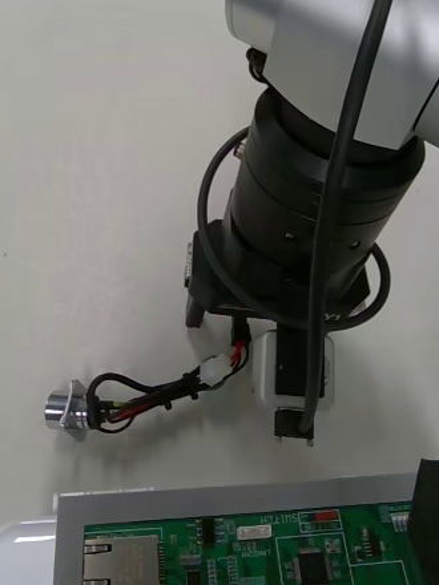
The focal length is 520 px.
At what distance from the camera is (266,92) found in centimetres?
25.6

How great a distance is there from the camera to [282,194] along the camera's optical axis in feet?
0.83

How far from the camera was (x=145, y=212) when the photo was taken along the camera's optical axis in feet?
1.51

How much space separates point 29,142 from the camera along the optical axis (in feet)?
1.58

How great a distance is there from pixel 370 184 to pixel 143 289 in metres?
0.24

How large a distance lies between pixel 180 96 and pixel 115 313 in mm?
255

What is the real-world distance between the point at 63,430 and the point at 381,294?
227mm

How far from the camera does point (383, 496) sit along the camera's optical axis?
8.26 inches

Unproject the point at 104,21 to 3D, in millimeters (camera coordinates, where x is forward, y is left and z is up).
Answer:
(583, 135, 320)

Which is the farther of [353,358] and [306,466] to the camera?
[353,358]

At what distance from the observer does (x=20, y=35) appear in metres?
0.56

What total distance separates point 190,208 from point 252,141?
8.28 inches

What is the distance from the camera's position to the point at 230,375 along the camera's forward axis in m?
0.38

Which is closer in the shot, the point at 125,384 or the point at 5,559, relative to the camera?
the point at 5,559

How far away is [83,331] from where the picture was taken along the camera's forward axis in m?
0.41

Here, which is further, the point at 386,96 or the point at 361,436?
the point at 361,436

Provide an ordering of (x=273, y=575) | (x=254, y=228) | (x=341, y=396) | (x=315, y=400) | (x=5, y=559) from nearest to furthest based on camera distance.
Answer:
(x=273, y=575) → (x=5, y=559) → (x=315, y=400) → (x=254, y=228) → (x=341, y=396)

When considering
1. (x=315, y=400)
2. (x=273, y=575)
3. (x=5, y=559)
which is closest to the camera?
(x=273, y=575)

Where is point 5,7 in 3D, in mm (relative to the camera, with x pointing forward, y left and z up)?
(580, 254, 340)

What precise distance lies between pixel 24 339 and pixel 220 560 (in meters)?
0.26

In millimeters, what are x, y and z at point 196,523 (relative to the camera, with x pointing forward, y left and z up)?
(198, 9, -84)

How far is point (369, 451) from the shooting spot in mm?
388

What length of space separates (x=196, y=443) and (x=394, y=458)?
142 millimetres
